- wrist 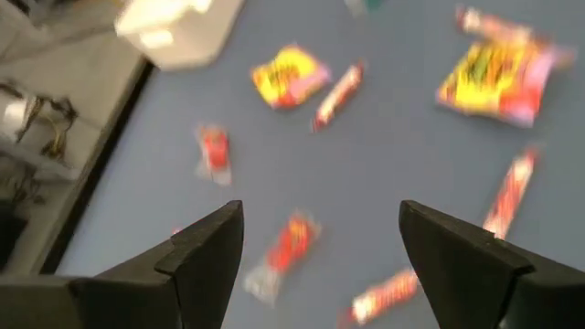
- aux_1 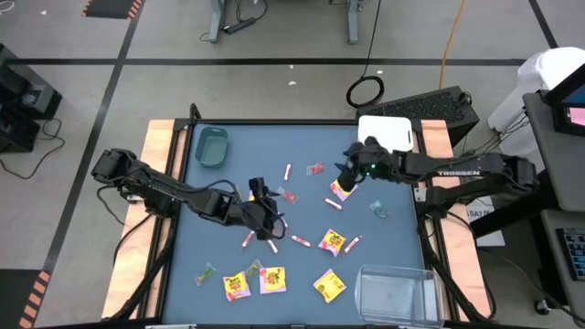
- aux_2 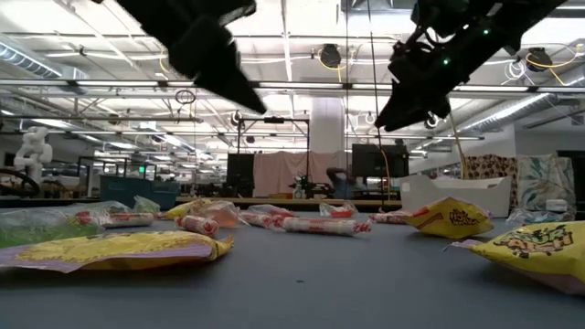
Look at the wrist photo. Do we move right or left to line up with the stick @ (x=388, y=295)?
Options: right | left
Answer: right
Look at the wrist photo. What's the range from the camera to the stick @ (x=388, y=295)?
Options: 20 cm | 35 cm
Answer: 20 cm
